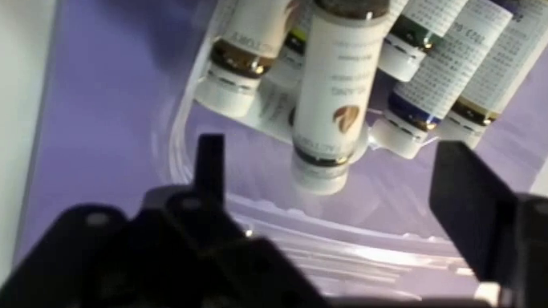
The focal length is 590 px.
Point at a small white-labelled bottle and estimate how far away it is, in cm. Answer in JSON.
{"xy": [349, 2], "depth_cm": 18.5}
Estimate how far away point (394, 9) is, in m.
0.22
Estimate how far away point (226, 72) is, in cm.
18.7
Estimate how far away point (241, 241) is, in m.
0.10
